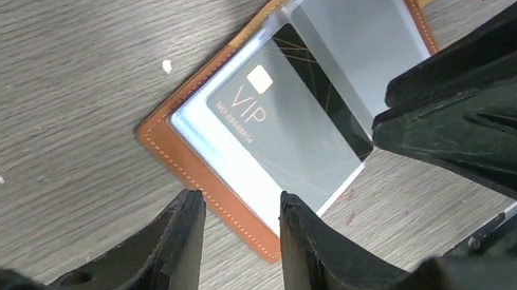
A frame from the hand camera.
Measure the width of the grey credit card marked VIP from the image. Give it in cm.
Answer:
4.2 cm
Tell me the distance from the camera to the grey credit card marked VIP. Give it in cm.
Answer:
19.4 cm
